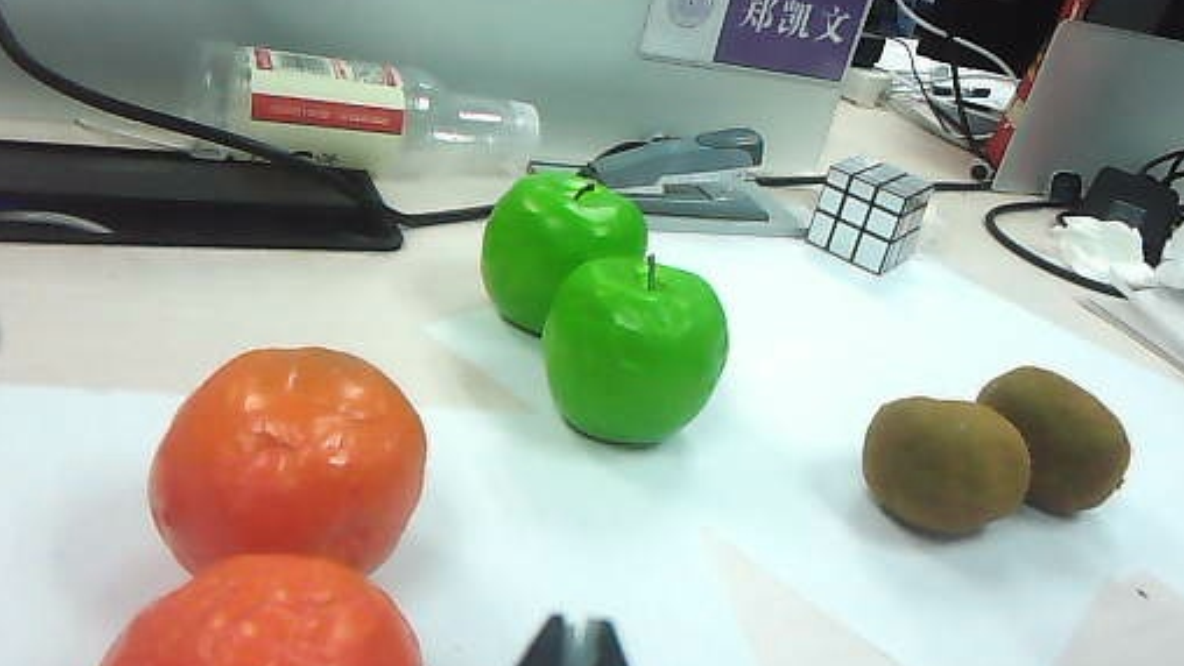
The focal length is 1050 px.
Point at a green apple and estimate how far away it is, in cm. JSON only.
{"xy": [639, 331], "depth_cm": 42.2}
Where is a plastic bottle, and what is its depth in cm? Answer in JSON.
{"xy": [378, 117], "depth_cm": 61.1}
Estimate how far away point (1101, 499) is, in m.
0.478
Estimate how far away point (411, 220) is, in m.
0.590
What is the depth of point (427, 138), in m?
0.649
